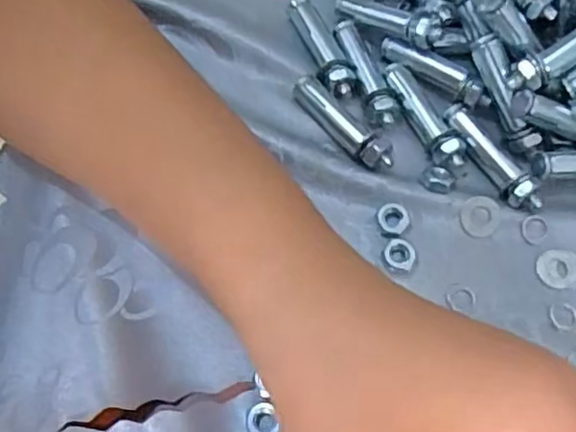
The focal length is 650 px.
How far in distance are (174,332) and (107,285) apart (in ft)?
0.108

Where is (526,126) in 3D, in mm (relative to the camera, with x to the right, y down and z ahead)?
(101, -38, 273)

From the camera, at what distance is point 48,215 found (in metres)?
0.269

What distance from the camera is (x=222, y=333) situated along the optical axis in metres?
0.249

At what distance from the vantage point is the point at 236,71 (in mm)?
292

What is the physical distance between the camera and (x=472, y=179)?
0.281 metres

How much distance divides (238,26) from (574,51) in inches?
5.73

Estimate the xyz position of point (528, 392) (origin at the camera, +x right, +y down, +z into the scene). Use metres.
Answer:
(0.055, 0.040, 0.148)

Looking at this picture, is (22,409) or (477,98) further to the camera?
(477,98)

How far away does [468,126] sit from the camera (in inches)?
11.06

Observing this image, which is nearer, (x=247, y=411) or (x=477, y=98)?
(x=247, y=411)

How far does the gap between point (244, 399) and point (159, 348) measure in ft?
0.124

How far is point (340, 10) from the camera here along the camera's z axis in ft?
0.989

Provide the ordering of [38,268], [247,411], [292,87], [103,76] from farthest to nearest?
[292,87] → [38,268] → [247,411] → [103,76]

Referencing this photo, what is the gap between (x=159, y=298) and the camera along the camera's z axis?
0.253 metres

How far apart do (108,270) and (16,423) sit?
0.064m

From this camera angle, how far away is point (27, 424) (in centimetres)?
23.6

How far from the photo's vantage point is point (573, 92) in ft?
0.872

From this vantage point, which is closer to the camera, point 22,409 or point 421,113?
point 22,409

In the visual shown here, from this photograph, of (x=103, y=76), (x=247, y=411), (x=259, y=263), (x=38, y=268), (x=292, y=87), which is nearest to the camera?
(x=259, y=263)

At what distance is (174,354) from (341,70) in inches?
5.45

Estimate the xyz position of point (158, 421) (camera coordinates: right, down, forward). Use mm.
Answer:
(-46, 73, 231)
